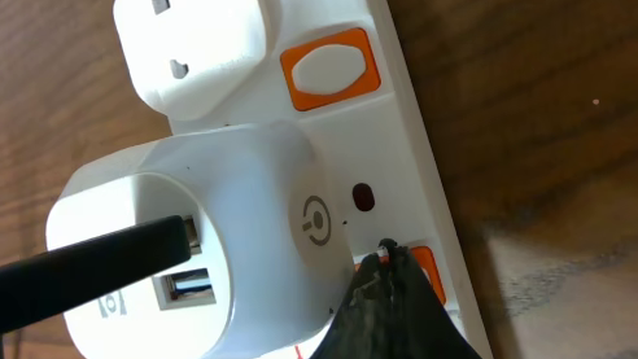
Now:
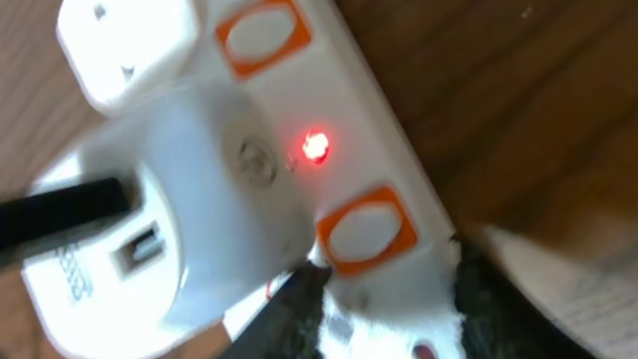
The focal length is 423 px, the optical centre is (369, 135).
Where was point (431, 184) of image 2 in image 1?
[459, 241]
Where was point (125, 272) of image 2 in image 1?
[167, 301]
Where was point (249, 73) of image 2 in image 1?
[309, 107]
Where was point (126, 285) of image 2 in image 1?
[165, 315]
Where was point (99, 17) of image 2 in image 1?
[160, 10]
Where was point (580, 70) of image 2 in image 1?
[634, 171]
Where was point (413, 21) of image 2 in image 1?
[477, 81]
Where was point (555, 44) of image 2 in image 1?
[616, 140]
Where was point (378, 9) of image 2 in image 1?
[443, 60]
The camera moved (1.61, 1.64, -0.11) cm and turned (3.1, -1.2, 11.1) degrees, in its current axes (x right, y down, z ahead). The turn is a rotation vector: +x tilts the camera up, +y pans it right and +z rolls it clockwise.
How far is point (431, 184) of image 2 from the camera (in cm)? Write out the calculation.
Same point in image 1: (459, 241)
Lens distortion: small
Corrected for the turn = (459, 241) rotated by (-3.1, 1.2, -11.1) degrees = (491, 245)
Disparity in y = 245 - 184 = 61 px
Pixels from centre = 245 - 135 = 110 px
Depth = (focal length * move down - pixels from centre * move ahead) / disparity = (423 * 1.64 - 110 * (-0.11)) / 61 = (693.72 - (-12.1)) / 61 = 705.82 / 61 = 11.6 cm
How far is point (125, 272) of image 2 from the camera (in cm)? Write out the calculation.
Same point in image 1: (167, 301)
Lens distortion: small
Corrected for the turn = (167, 301) rotated by (-3.1, 1.2, -11.1) degrees = (211, 362)
Disparity in y = 362 - 272 = 90 px
Pixels from centre = 362 - 135 = 227 px
Depth = (focal length * move down - pixels from centre * move ahead) / disparity = (423 * 1.64 - 227 * (-0.11)) / 90 = (693.72 - (-24.97)) / 90 = 718.69 / 90 = 8.0 cm
